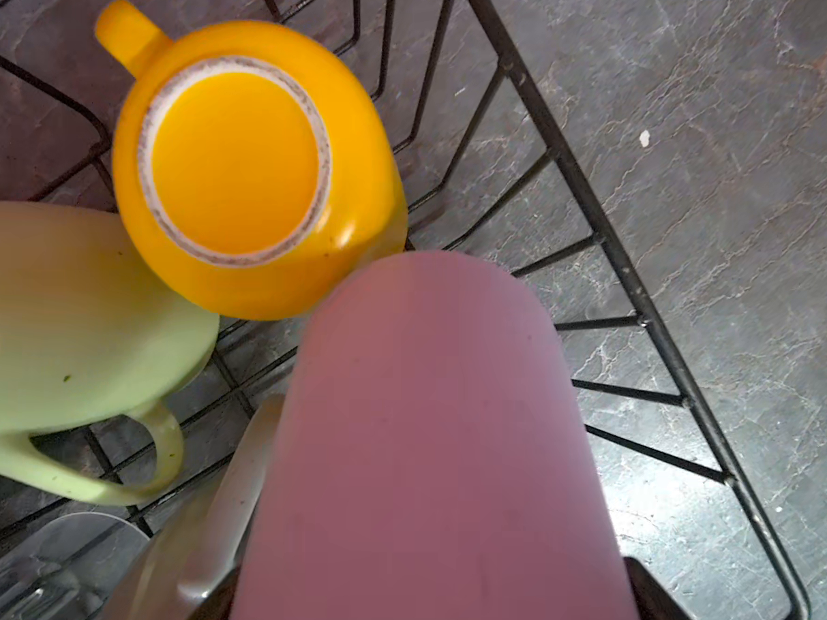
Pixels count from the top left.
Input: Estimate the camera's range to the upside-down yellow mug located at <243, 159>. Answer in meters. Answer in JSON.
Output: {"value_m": 0.123}
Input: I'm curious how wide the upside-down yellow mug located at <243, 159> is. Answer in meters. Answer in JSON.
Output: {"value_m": 0.076}
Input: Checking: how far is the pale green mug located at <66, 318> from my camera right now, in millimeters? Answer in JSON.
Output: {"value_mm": 140}
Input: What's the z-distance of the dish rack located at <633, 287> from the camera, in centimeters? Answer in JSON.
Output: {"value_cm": 12.8}
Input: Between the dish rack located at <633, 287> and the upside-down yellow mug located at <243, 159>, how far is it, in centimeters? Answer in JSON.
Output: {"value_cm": 11.2}
